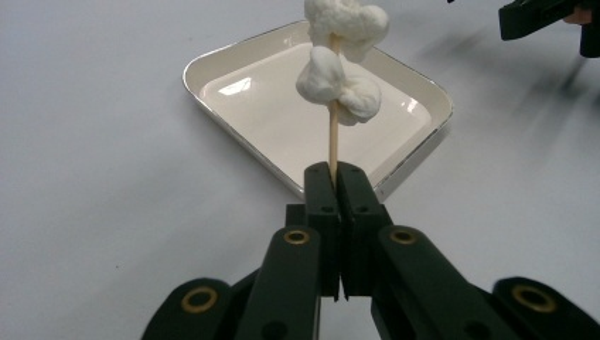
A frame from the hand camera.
Hey, which is nearer the camera, the spot at pixel <20, 55> or the spot at pixel <238, 172>?
The spot at pixel <238, 172> is in front.
distance camera the white tray at pixel <212, 64>
A rough figure will do.
Estimated at 22 cm.
Is the spot at pixel <456, 40> at a shallower depth than the spot at pixel <408, 165>? Return a boolean.
false
Can you see whether the spot at pixel <593, 166> or the spot at pixel <2, 165> is farther from the camera?
The spot at pixel <593, 166> is farther.
For this image, determine the depth of the spot at pixel <575, 267>. A rough figure will do.
Its depth is about 17 cm.
In three-dimensional space, how far apart are the white tray at pixel <212, 64> and the spot at pixel <593, 166>? A rough figure will do.
approx 29 cm
